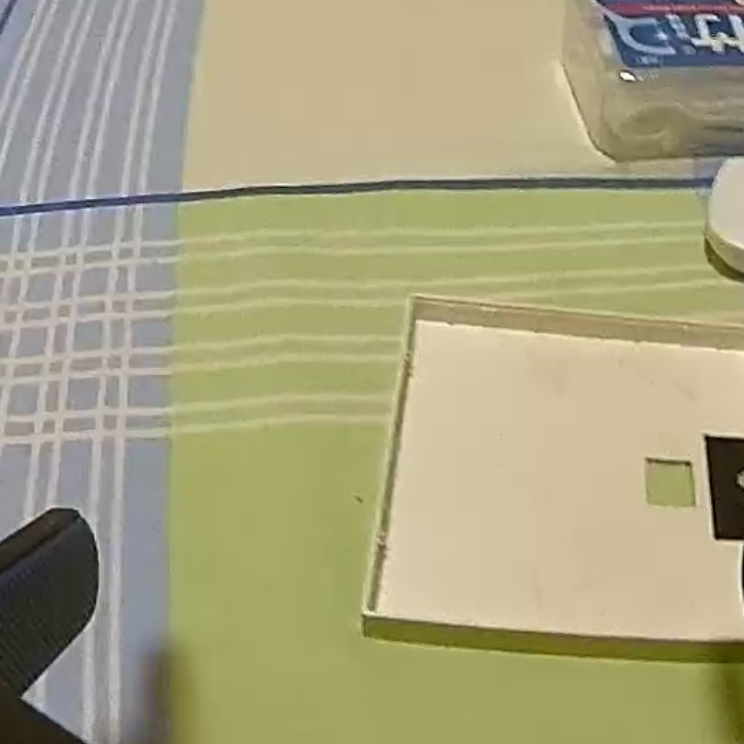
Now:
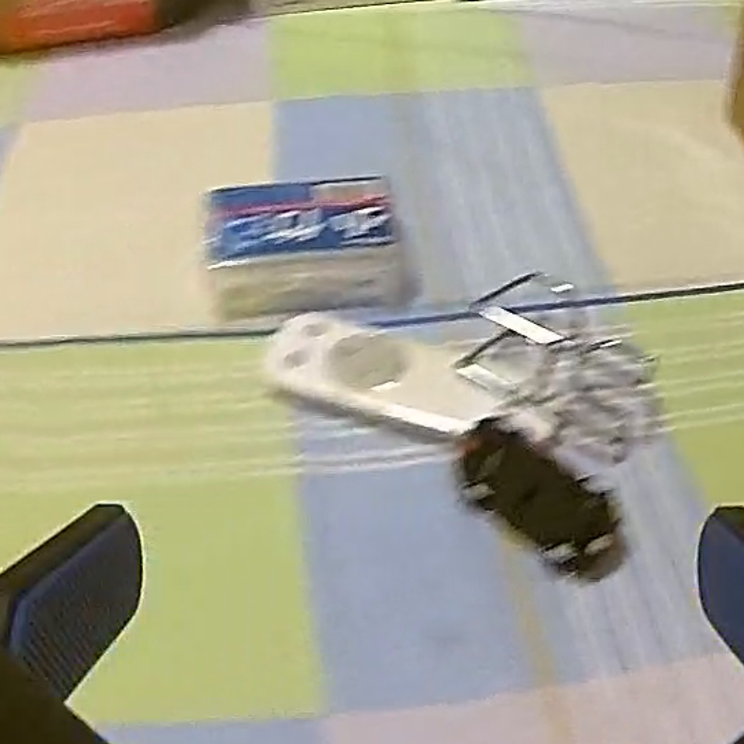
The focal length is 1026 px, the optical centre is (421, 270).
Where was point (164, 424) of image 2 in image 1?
[577, 314]
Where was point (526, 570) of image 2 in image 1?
out of view
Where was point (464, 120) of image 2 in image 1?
out of view
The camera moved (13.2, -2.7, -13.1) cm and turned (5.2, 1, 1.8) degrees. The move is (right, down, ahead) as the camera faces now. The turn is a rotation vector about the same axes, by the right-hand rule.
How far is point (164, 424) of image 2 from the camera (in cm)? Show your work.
Same point in image 1: (577, 314)
Lens distortion: too large to triangulate
Estimated depth ≈ 37.8 cm
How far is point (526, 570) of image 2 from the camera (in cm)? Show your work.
Same point in image 1: out of view, so can't triangulate
Estimated depth ≈ 33.4 cm
